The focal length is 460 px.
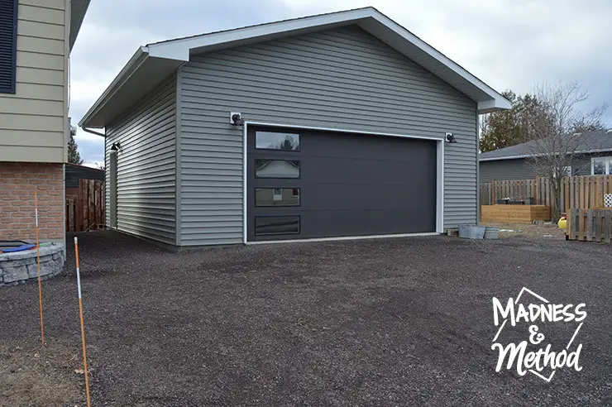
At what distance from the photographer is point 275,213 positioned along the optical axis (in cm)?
923

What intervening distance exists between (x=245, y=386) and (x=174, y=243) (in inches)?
221

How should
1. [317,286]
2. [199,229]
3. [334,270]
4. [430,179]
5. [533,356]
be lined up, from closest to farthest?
[533,356], [317,286], [334,270], [199,229], [430,179]

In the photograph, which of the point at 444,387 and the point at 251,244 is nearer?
the point at 444,387

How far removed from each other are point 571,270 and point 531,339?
336 centimetres

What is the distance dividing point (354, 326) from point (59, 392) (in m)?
2.35

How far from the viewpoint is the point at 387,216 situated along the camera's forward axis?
10.6 metres

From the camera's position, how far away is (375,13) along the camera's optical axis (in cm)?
954

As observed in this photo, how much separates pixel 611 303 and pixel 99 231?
12.5 m

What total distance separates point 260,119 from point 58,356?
6.24 m

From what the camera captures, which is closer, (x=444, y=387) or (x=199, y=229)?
(x=444, y=387)

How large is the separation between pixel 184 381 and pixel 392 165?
8378mm

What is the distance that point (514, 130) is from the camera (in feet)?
110

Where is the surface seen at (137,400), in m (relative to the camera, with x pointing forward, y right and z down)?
(2.78, -1.01, 1.18)

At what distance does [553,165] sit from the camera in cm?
1634

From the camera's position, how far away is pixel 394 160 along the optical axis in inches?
421

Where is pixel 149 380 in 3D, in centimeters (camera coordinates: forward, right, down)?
(304, -103, 116)

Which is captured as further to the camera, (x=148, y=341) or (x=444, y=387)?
(x=148, y=341)

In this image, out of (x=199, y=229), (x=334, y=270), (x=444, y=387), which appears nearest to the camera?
(x=444, y=387)

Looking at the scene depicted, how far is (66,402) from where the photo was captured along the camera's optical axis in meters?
2.72

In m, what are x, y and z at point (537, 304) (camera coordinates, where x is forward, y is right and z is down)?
(4.99, 2.49, 1.08)

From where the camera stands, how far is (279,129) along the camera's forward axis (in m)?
9.25

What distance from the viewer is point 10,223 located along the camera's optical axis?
6.33 metres
